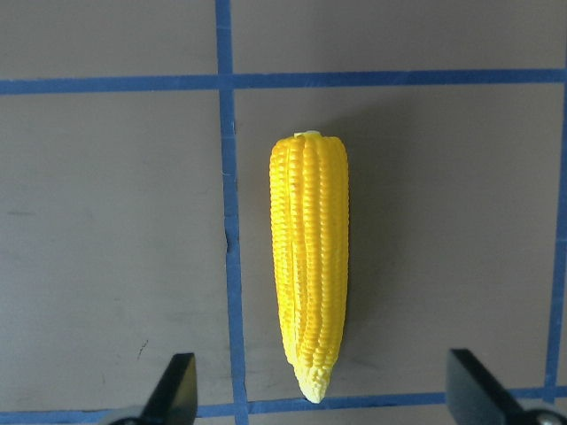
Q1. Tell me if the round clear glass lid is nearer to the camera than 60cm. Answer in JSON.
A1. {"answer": null}

Q2. the depth at the corn? Measure in centimeters. Answer in JSON.
A2. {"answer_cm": 25.4}

Q3. Looking at this photo, what's the depth of the surface at (x=213, y=283)? Measure in centimeters. Answer in JSON.
A3. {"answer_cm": 29.7}

